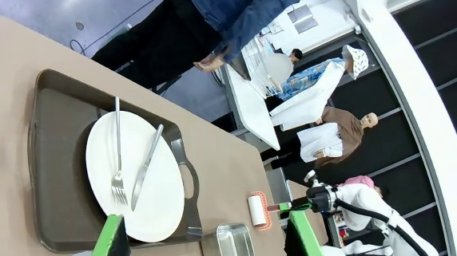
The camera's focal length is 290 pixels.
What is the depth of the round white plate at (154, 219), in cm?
53.3
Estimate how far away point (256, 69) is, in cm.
199.8
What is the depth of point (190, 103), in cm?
286.0
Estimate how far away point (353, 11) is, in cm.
383.6
